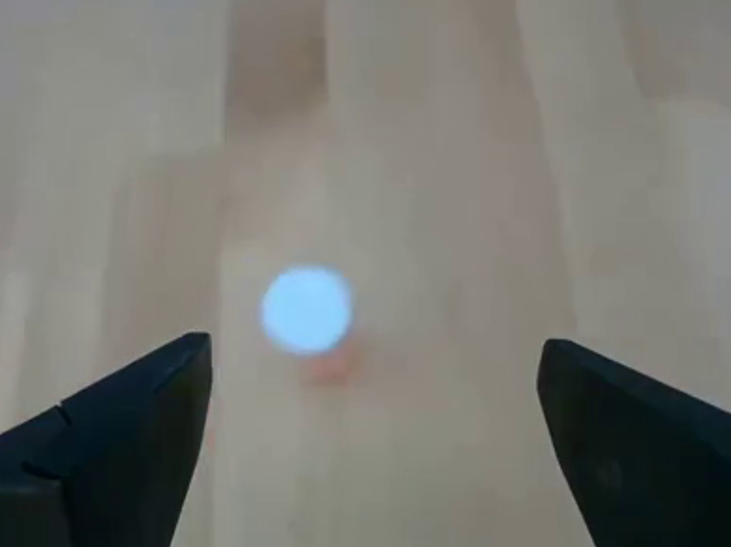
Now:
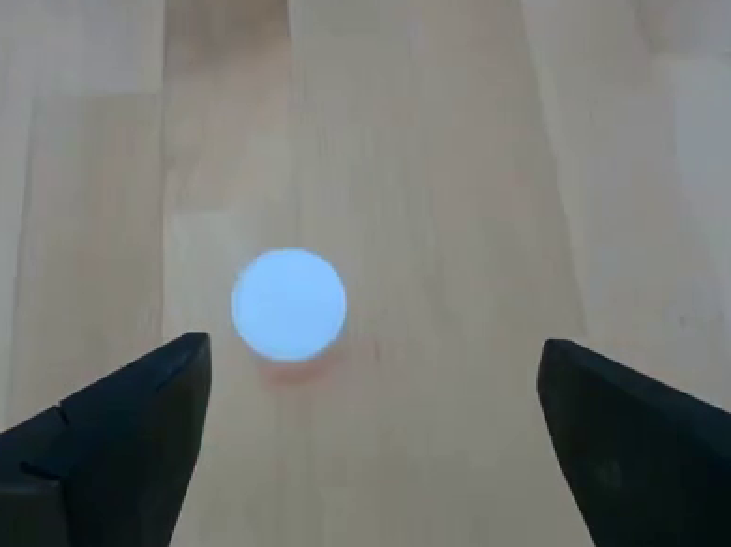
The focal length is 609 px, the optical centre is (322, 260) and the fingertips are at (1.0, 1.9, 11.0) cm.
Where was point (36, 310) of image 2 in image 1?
[117, 326]
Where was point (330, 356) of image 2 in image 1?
[351, 367]
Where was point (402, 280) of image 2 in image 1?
[415, 301]
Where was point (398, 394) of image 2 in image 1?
[410, 401]
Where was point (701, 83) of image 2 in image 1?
[696, 127]
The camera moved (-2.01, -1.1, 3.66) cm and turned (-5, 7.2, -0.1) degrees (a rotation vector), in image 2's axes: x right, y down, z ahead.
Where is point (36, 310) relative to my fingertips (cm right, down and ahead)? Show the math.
Match in image 1: (117, 326)
Lens distortion: small
With the camera's turn undone = (117, 326) rotated by (5, -7.2, 0.1) degrees = (29, 274)
Shift in y = 274 − 310 = -36 px
Pixels from centre = 274 − 260 = 14 px
Depth = (focal length × move down − pixels from centre × move ahead) ÷ shift = (609 × (-1.1) − 14 × 3.66) ÷ (-36) = (-669.9 − 51.24) ÷ (-36) = -721.14 ÷ (-36) = 20.0 cm
Right of the camera = (x − centre x) × depth ÷ focal length = (36 − 322) × 20.0 ÷ 609 = -9.4 cm
Down from the camera = (y − centre y) × depth ÷ focal length = (310 − 260) × 20.0 ÷ 609 = 1.6 cm
From the fingertips = (right, down, depth) − fingertips = (-9.4, 1.6, 20.0) − (1.0, 1.9, 11.0) = (-10.4, -0.3, 9.0) cm
Would the fingertips close on that exact spot? no
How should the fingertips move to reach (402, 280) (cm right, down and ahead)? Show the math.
Match in image 1: (415, 301)
Lens distortion: small
With the camera's turn undone = (415, 301) rotated by (5, -7.2, 0.1) degrees = (338, 248)
Shift in x = 338 − 402 = -64 px
Pixels from centre = 338 − 322 = 16 px
Depth = (focal length × move right − pixels from centre × move ahead) ÷ shift = (609 × (-2.01) − 16 × 3.66) ÷ (-64) = (-1224.09 − 58.56) ÷ (-64) = -1282.65 ÷ (-64) = 20.0 cm
Right of the camera = (x − centre x) × depth ÷ focal length = (402 − 322) × 20.0 ÷ 609 = 2.6 cm
Down from the camera = (y − centre y) × depth ÷ focal length = (280 − 260) × 20.0 ÷ 609 = 0.7 cm
From the fingertips = (right, down, depth) − fingertips = (2.6, 0.7, 20.0) − (1.0, 1.9, 11.0) = (1.6, -1.2, 9.0) cm
Would the fingertips close on that exact spot? no
